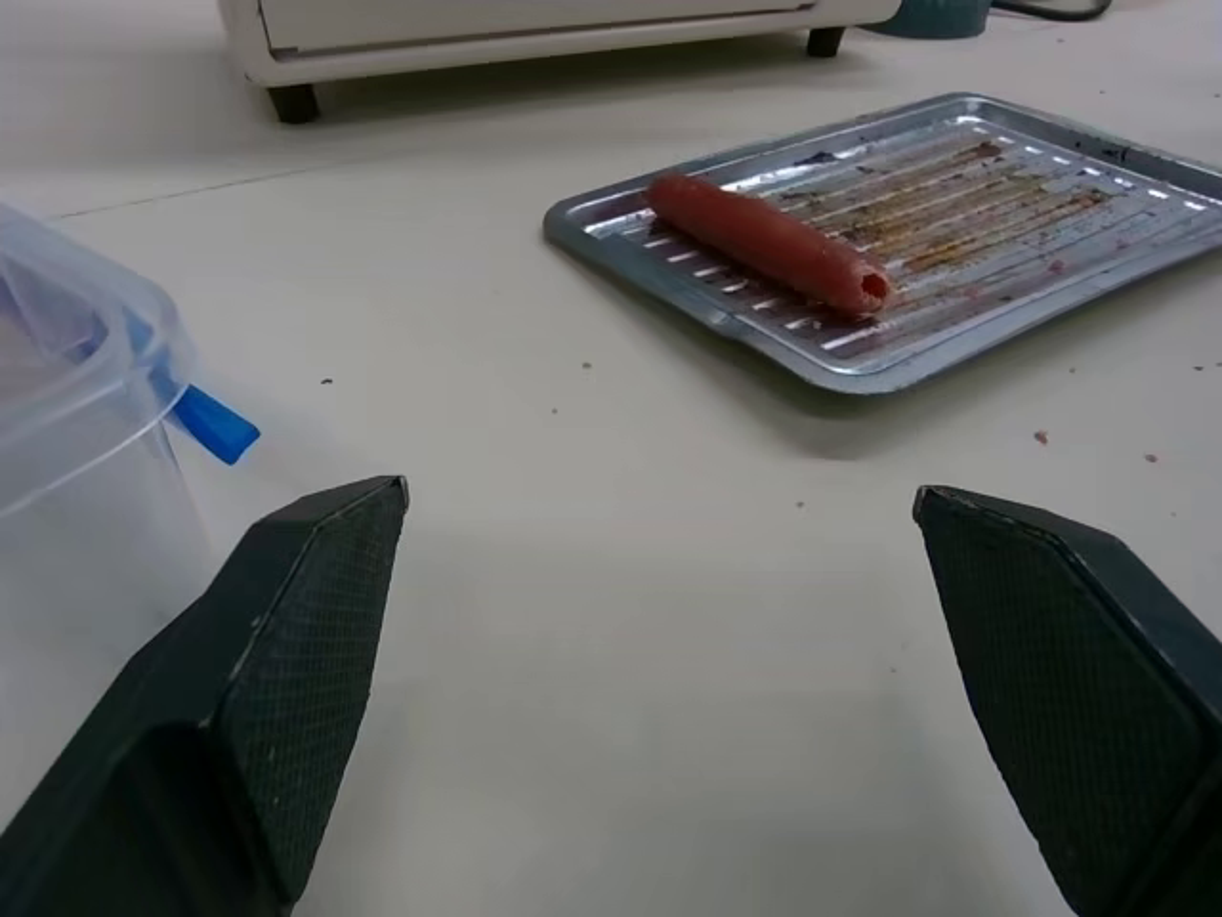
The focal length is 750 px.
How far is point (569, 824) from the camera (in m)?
0.096
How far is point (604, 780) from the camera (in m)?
0.100
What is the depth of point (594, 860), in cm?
9.2
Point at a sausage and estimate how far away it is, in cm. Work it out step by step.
Position in the image: (749, 230)
Endpoints: (754, 270), (783, 214)
Apparent size = √((783 − 754)² + (270 − 214)²) = 63 px
Physical size ≈ 1.8 cm
Depth = focal length × physical size ÷ apparent size = 750 × 1.8 ÷ 63 = 21.4 cm
